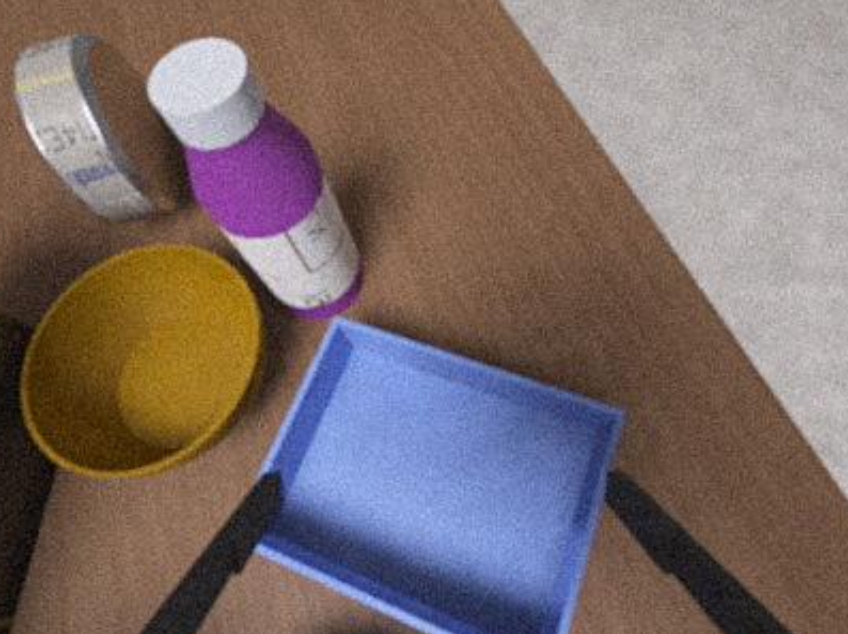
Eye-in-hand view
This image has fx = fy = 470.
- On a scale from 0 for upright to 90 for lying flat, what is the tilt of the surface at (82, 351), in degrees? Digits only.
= 24
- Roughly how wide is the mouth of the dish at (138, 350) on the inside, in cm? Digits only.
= 10.3
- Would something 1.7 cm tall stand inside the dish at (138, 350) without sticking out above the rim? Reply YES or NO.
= YES
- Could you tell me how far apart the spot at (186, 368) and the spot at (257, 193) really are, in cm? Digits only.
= 12.0
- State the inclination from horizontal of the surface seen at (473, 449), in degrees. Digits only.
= 0
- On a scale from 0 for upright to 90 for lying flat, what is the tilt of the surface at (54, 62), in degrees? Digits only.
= 86
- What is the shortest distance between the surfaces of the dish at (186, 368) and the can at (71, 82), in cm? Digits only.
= 3.2
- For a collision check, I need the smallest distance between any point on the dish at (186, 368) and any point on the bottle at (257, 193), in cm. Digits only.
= 0.7
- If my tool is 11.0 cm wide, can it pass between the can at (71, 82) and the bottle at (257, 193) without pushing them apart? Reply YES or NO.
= NO
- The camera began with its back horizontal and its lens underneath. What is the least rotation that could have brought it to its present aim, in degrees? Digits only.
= 25
